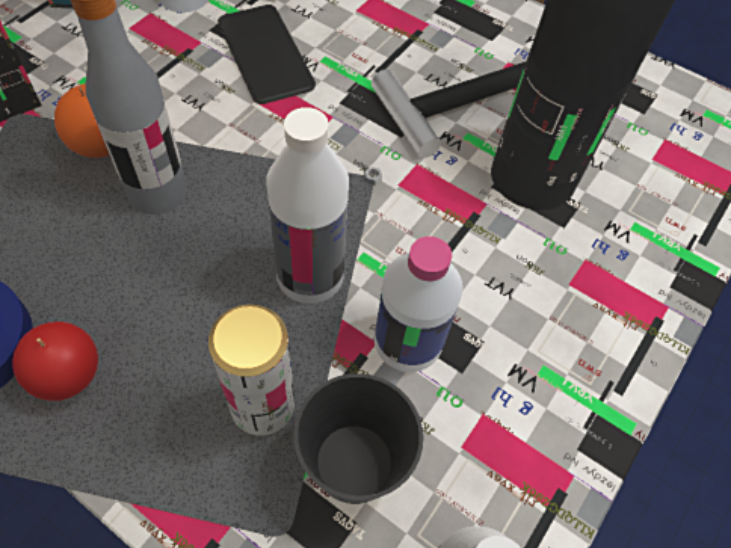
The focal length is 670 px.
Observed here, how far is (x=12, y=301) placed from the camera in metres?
0.564

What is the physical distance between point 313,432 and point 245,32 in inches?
19.57

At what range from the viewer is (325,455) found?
0.534 metres

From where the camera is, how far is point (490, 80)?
736 mm

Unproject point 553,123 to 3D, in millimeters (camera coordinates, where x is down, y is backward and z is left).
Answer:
(-129, -581, -160)

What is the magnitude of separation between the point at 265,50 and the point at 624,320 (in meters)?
0.484

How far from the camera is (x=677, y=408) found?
1.224 m

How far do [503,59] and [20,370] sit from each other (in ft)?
1.996

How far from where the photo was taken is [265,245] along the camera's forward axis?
63.7 cm

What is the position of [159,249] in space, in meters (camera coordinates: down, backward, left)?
(-0.023, -0.628, 0.196)

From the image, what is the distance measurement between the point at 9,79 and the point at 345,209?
408 mm

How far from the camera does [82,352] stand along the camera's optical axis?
1.702ft

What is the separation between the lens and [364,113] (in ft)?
2.411

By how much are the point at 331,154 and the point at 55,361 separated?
0.868 feet

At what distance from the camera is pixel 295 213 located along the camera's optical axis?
1.611 ft

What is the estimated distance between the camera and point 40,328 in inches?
20.46

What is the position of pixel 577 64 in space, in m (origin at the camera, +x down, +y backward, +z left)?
(-0.162, -0.527, -0.163)
